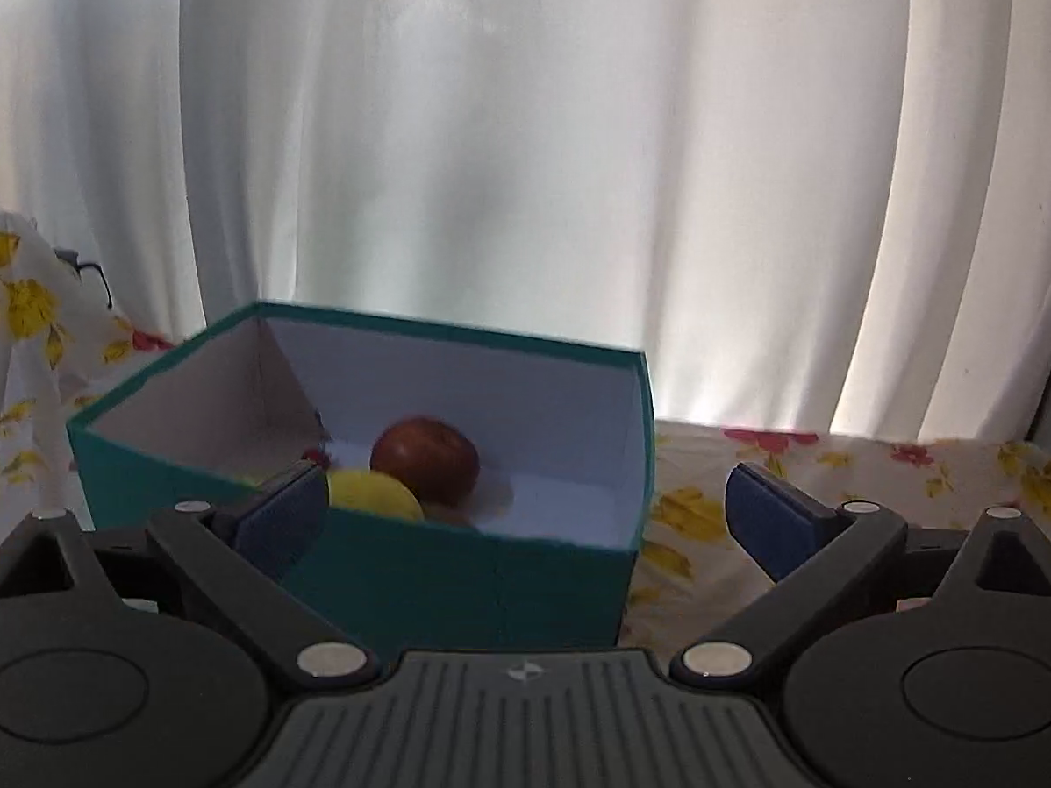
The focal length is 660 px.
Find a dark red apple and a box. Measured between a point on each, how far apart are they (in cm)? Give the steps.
Dark red apple: pixel (429, 457), depth ≈ 38.9 cm
Box: pixel (556, 417), depth ≈ 44.2 cm
Offset across the image ≈ 8.1 cm
Depth offset = 44.2 - 38.9 = 5.3 cm
Distance = sqrt(offset across the image^2 + depth offset^2) = sqrt(8.1^2 + 5.3^2) = 9.7 cm
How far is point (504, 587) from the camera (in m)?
0.244
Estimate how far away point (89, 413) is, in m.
0.286
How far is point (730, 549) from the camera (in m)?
0.392
